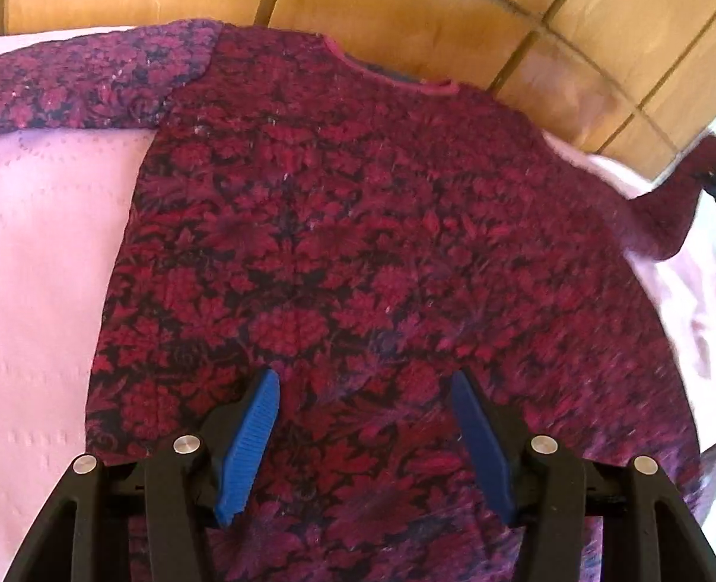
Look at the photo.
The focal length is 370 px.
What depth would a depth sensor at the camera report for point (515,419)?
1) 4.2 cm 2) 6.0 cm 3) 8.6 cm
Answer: 3) 8.6 cm
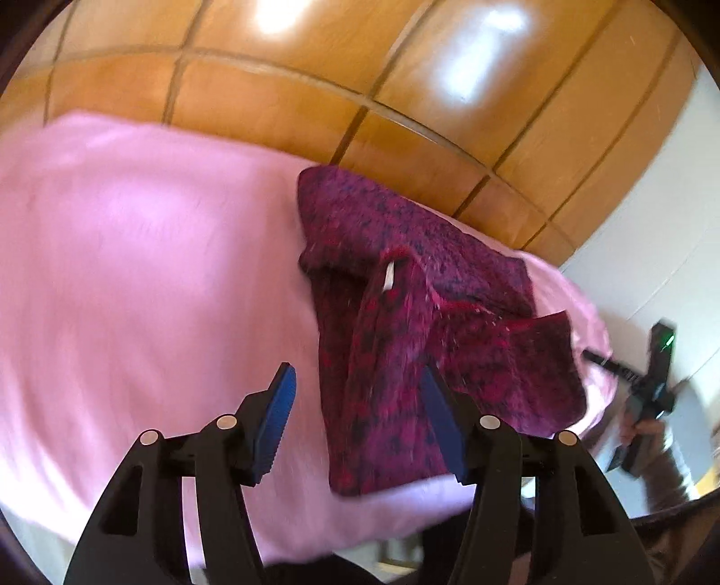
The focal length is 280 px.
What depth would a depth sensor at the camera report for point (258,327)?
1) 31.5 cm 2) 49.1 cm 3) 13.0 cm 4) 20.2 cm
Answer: 4) 20.2 cm
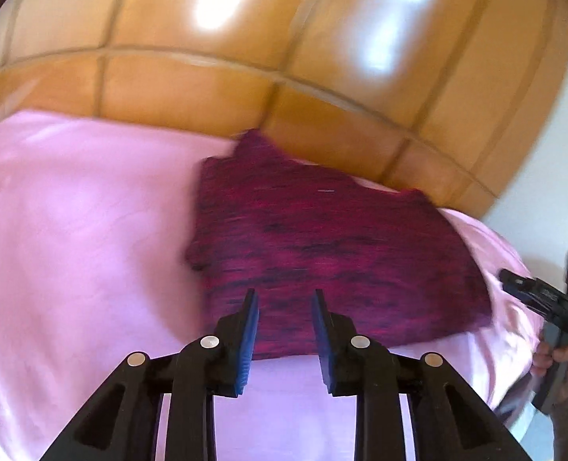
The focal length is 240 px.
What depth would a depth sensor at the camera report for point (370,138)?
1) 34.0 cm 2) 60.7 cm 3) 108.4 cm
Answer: 2) 60.7 cm
